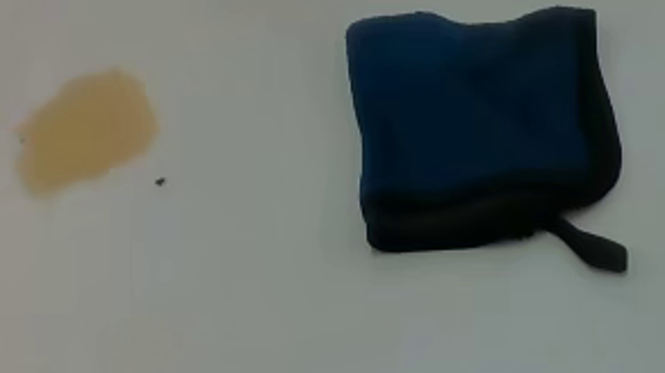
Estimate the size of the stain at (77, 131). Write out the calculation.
True size ≈ 5.8 cm
Edge pixels: (19, 155), (148, 103)
Size in pixels = √((148 − 19)² + (155 − 103)²) = 139 px
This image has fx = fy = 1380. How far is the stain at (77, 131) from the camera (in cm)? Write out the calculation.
Distance from the camera = focal length × true size / size in pixels = 1380 × 5.8 / 139 = 57.6 cm
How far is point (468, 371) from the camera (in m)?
0.527
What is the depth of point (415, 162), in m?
0.566
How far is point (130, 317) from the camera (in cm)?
55.0
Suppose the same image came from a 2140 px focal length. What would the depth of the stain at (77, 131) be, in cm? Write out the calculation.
Distance from the camera = focal length × true size / size in pixels = 2140 × 5.8 / 139 = 89.3 cm
